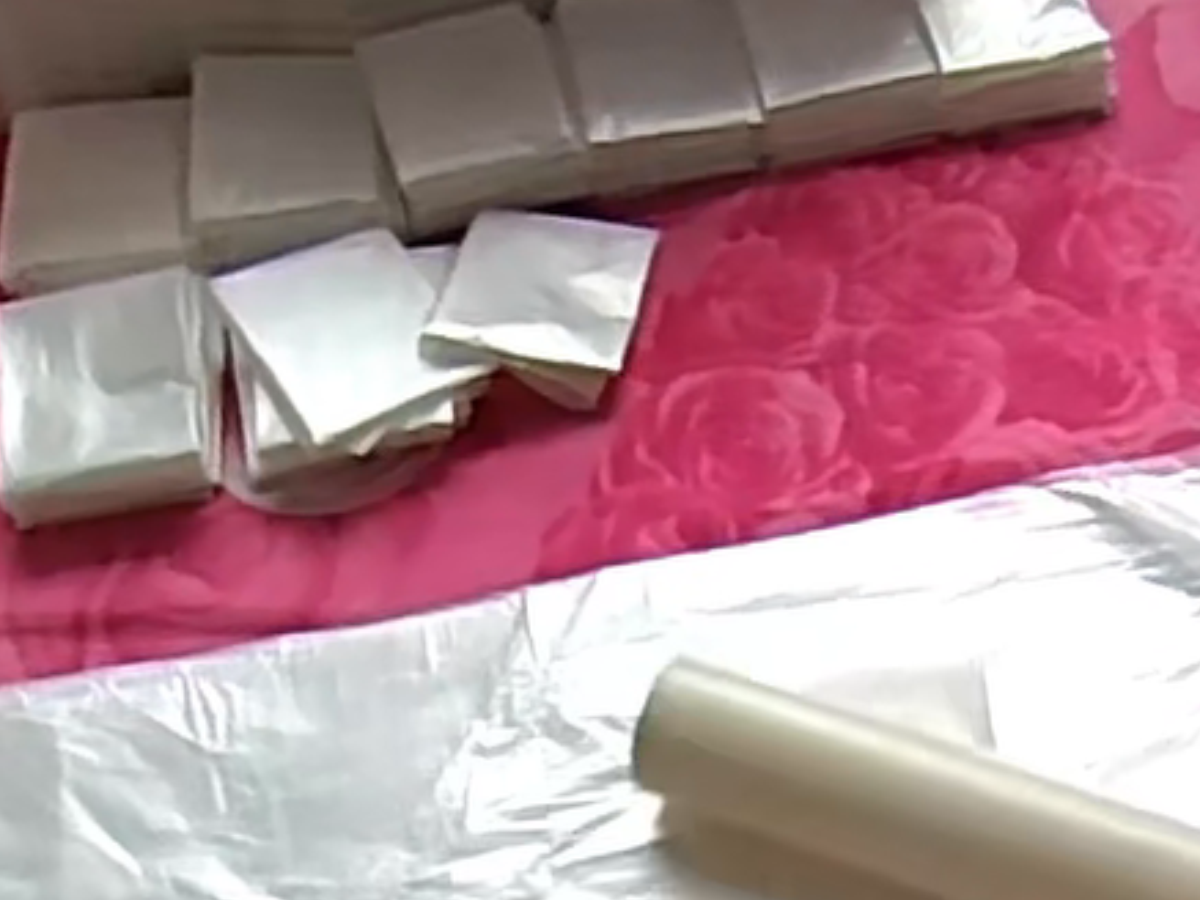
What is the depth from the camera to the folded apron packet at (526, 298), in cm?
62.5
